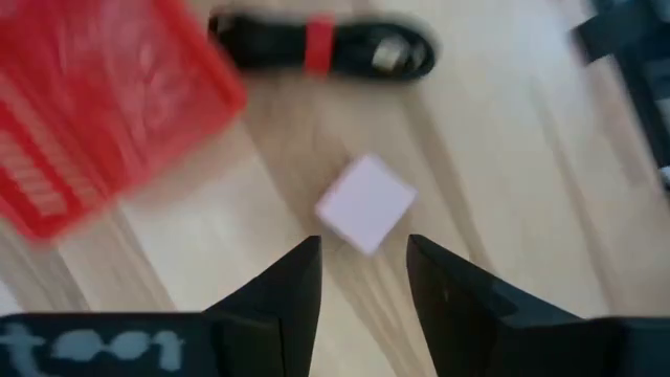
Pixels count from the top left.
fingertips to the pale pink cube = 87 millimetres
